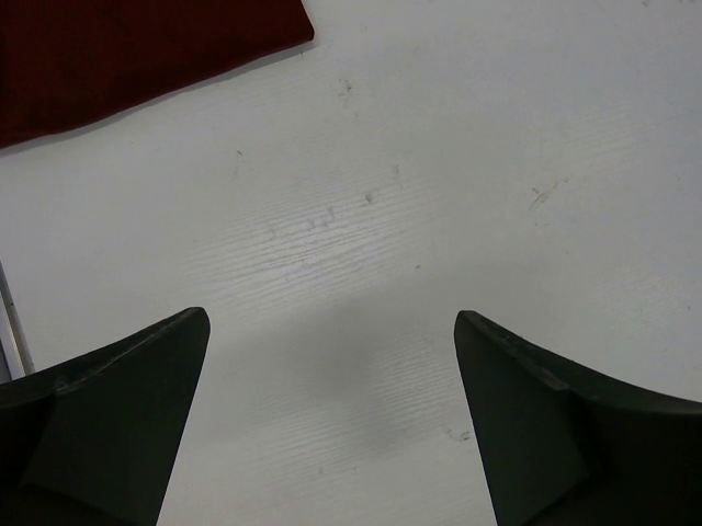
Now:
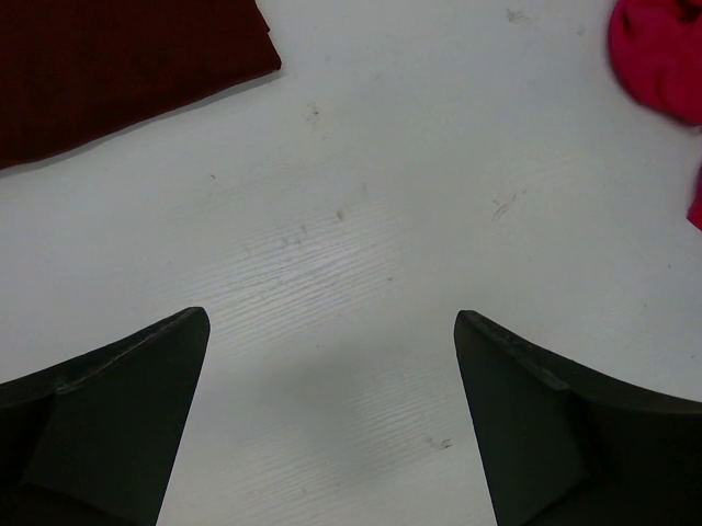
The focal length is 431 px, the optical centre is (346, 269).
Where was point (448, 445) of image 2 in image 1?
[467, 437]
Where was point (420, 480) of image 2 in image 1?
[437, 470]
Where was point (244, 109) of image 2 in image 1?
[273, 81]
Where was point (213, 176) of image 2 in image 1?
[240, 153]
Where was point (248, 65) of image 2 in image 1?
[279, 34]
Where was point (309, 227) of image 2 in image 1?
[337, 209]
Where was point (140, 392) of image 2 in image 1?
on the gripper
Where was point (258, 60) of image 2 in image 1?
[290, 30]
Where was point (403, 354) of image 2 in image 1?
[427, 344]
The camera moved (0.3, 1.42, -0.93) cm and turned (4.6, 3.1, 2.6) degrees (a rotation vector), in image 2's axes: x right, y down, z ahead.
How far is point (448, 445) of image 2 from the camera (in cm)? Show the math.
Same point in image 1: (467, 437)
Lens distortion: small
Corrected for the turn = (467, 437) rotated by (-4.6, -3.1, -2.6) degrees = (454, 470)
Parallax in y = 470 - 445 = 25 px
Pixels from centre = 470 - 269 = 201 px
Depth = (focal length * move down - pixels from centre * move ahead) / parallax = (431 * 1.42 - 201 * (-0.93)) / 25 = (612.02 - (-186.93)) / 25 = 798.95 / 25 = 32.0 cm
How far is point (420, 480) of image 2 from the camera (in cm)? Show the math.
Same point in image 1: (437, 470)
Lens distortion: small
Corrected for the turn = (437, 470) rotated by (-4.6, -3.1, -2.6) degrees = (426, 507)
Parallax in y = 507 - 480 = 27 px
Pixels from centre = 507 - 269 = 238 px
Depth = (focal length * move down - pixels from centre * move ahead) / parallax = (431 * 1.42 - 238 * (-0.93)) / 27 = (612.02 - (-221.34)) / 27 = 833.36 / 27 = 30.9 cm
